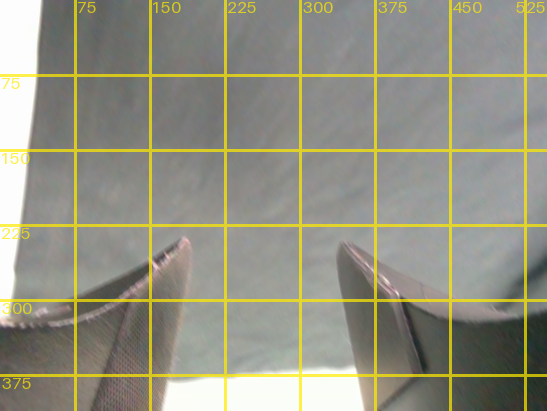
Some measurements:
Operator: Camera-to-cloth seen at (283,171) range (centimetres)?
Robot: 22.9 centimeters
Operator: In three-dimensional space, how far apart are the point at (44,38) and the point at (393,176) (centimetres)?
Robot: 23.4 centimeters
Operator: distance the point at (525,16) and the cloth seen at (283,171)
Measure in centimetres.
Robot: 20.9 centimeters
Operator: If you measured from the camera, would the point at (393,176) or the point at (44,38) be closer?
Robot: the point at (44,38)
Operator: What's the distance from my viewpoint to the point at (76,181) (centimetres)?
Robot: 19.0 centimeters
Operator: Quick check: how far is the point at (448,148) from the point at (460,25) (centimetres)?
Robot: 8.7 centimeters
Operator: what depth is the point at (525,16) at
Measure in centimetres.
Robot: 24.0 centimeters
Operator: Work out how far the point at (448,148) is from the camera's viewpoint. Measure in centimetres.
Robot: 26.5 centimeters
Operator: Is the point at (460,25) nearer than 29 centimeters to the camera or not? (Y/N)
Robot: Y
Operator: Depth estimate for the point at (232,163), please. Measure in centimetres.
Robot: 21.5 centimeters
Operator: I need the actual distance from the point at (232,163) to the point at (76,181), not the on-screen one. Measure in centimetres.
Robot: 9.0 centimeters
